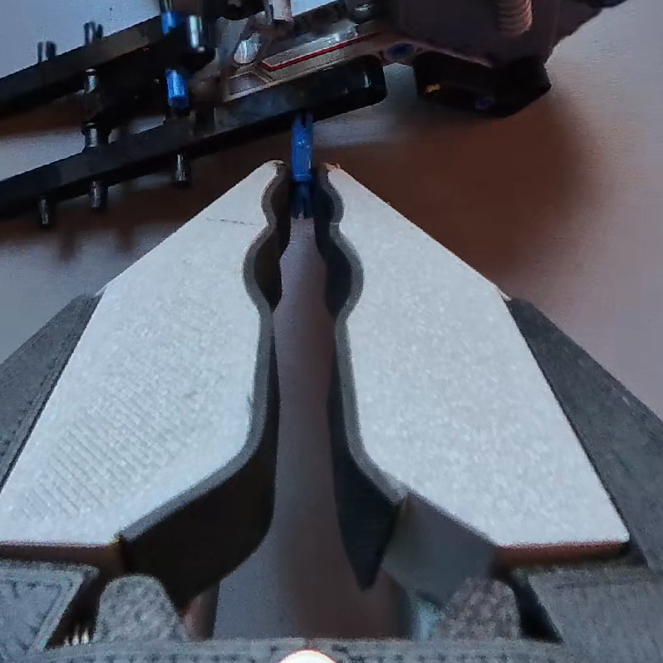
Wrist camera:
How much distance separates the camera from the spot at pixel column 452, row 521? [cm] 7.0 cm.
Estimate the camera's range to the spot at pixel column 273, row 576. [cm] 15.1 cm.
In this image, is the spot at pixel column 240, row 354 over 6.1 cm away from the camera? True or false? True.
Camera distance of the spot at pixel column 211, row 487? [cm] 7.2 cm.
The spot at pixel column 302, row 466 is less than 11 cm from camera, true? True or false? False.
